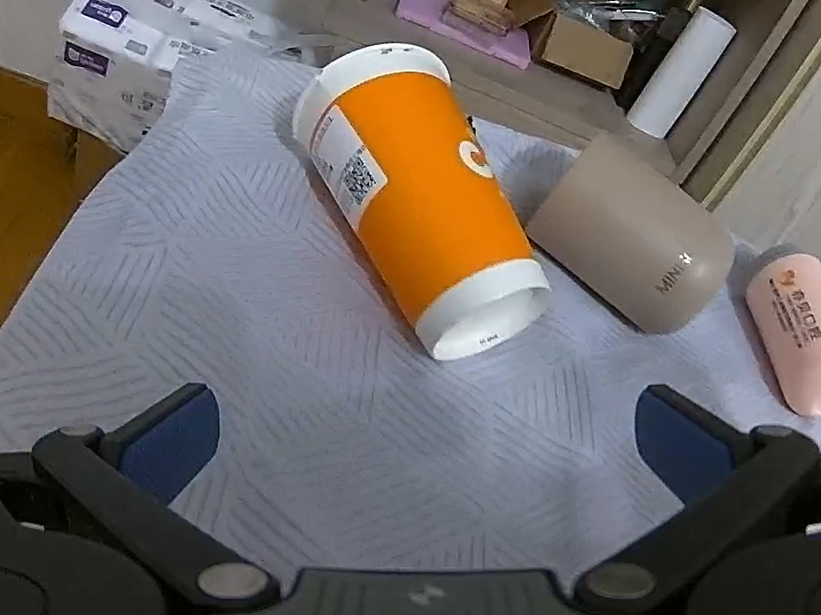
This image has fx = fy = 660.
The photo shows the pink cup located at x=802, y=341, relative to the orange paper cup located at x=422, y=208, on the right.
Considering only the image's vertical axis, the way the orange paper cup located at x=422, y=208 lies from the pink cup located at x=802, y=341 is up.
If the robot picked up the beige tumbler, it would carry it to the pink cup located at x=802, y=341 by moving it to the right in the frame.
